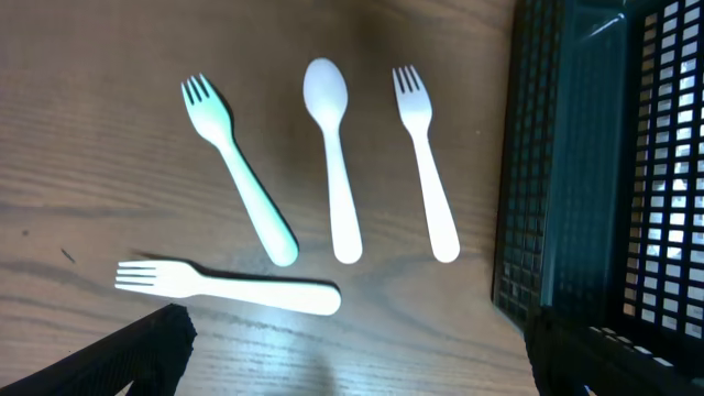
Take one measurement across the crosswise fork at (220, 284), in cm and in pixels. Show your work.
Real span ≈ 16.7 cm
Edges: (117, 272), (339, 298)
Apparent span = √((339 − 117)² + (298 − 272)²) = 224 px
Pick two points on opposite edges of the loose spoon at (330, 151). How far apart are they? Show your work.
Real span ≈ 16.0 cm
Edges: (321, 58), (341, 261)
Apparent span = √((341 − 321)² + (261 − 58)²) = 204 px
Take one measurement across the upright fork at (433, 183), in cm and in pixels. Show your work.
Real span ≈ 16.1 cm
Edges: (405, 66), (452, 260)
Apparent span = √((452 − 405)² + (260 − 66)²) = 200 px
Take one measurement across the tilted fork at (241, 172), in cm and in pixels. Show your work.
Real span ≈ 16.0 cm
Edges: (190, 78), (291, 263)
Apparent span = √((291 − 190)² + (263 − 78)²) = 211 px
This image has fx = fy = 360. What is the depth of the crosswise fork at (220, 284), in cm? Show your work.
Distance from the camera = focal length × real span / apparent span = 360 × 16.7 / 224 = 26.8 cm
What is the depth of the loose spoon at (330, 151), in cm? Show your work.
Distance from the camera = focal length × real span / apparent span = 360 × 16.0 / 204 = 28.2 cm
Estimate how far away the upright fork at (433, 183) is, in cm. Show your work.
Distance from the camera = focal length × real span / apparent span = 360 × 16.1 / 200 = 29.0 cm
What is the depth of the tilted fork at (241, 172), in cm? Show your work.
Distance from the camera = focal length × real span / apparent span = 360 × 16.0 / 211 = 27.3 cm
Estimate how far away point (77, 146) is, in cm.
26.1
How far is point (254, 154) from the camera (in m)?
0.274
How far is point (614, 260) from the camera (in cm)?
29.7
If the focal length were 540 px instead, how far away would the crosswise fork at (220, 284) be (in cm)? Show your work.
Distance from the camera = focal length × real span / apparent span = 540 × 16.7 / 224 = 40.3 cm
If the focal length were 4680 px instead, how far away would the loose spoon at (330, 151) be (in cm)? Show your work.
Distance from the camera = focal length × real span / apparent span = 4680 × 16.0 / 204 = 367.1 cm
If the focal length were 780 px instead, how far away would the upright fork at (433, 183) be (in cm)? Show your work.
Distance from the camera = focal length × real span / apparent span = 780 × 16.1 / 200 = 62.8 cm
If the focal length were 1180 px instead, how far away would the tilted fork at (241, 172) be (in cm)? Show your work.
Distance from the camera = focal length × real span / apparent span = 1180 × 16.0 / 211 = 89.5 cm
